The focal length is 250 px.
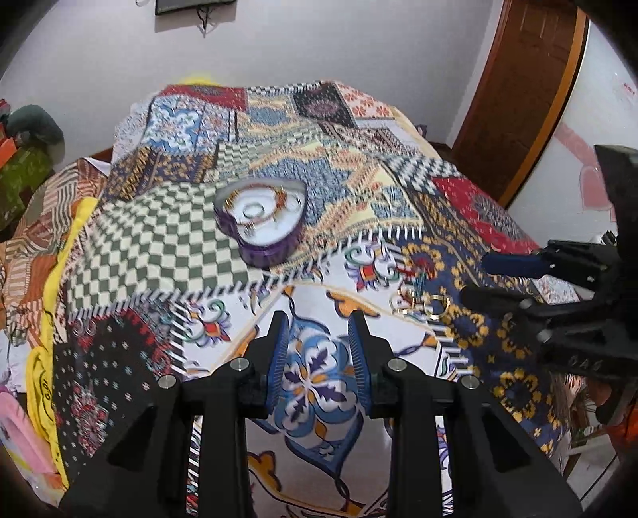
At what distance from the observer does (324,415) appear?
4.60 inches

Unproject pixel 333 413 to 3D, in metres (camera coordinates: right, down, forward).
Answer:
(0.008, 0.087, 0.116)

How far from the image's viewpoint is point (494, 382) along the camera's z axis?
11.8 centimetres

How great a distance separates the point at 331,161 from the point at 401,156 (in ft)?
0.401

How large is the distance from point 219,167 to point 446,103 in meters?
2.034

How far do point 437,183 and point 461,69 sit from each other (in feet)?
6.333

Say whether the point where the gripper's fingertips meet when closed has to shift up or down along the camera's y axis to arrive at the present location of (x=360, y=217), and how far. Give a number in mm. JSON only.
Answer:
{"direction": "up", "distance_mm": 73}

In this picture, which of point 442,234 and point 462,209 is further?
point 462,209

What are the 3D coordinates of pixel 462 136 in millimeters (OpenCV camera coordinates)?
(1243, -1051, 1688)

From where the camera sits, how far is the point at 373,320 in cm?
16.5

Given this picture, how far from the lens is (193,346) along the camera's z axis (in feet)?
0.539

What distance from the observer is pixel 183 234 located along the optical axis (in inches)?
9.32

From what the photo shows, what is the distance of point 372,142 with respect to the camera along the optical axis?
43.8 centimetres

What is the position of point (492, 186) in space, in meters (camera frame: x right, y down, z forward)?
(1.320, -0.539, 1.477)

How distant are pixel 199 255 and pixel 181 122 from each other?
1.182ft

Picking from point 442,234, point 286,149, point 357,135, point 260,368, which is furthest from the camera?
point 357,135

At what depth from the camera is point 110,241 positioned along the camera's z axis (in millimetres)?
202

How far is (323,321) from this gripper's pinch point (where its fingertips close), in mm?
36

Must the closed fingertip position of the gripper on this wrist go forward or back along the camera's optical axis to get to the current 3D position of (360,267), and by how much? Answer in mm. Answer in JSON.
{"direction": "forward", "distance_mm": 64}

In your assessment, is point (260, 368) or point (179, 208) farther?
point (179, 208)

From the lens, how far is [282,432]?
4.67 inches

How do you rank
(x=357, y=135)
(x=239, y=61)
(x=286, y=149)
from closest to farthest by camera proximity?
(x=286, y=149), (x=357, y=135), (x=239, y=61)

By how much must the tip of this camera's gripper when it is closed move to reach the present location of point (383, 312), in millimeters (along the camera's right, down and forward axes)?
(46, 6, 39)

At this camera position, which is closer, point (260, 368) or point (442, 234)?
point (260, 368)

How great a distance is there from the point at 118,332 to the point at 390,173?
1.148ft

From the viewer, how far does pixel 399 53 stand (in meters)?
1.125

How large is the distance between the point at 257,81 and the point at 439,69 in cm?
132.5
